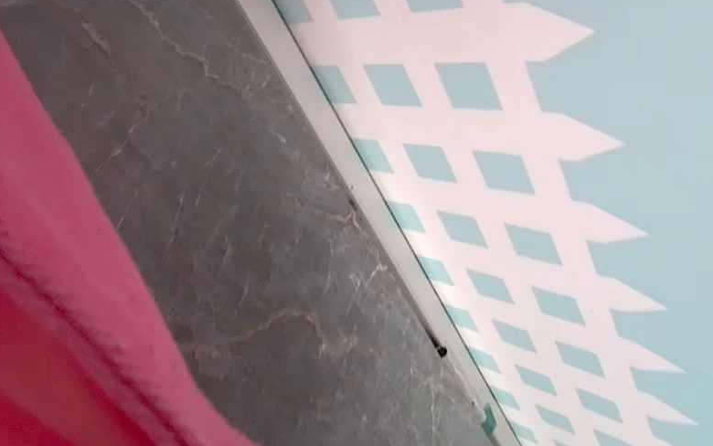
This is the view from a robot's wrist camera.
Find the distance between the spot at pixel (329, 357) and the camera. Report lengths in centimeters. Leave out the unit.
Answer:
41.6
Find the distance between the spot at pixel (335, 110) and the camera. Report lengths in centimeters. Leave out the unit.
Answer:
40.8
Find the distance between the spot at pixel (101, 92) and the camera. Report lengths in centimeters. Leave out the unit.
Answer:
26.8
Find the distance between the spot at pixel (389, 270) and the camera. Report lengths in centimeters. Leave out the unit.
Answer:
45.8
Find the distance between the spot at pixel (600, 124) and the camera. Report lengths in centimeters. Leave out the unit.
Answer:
30.1
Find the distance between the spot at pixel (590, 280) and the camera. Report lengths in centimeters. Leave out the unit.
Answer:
40.1
